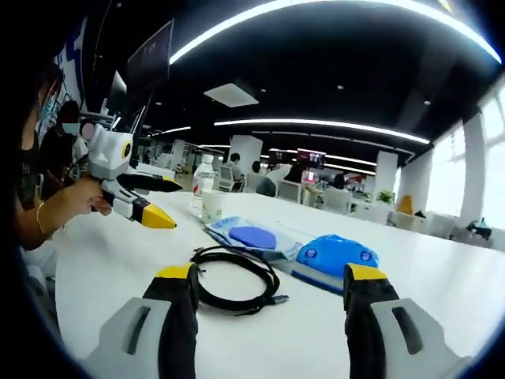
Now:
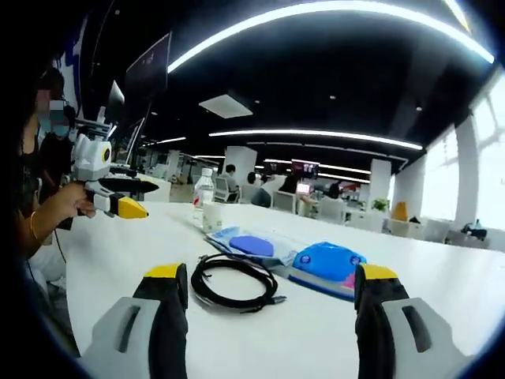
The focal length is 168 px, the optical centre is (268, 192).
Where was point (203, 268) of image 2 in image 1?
[197, 261]
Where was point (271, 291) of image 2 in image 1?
[271, 290]
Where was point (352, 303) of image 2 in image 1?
hidden
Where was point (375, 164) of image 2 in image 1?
[382, 156]
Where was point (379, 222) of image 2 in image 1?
[384, 214]
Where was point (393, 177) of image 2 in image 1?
[399, 170]
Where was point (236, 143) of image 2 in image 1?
[241, 132]
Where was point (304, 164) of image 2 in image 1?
[310, 154]
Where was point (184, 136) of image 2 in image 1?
[189, 125]
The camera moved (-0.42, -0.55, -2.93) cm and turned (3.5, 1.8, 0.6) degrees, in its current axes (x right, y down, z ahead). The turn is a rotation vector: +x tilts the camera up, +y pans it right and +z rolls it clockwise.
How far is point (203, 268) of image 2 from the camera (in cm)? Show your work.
Match in image 1: (197, 261)
Lens distortion: too large to triangulate
Depth by eye ~ 23.7 cm
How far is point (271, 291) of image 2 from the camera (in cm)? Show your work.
Match in image 1: (271, 290)
Lens distortion: too large to triangulate
Depth by eye ~ 20.8 cm
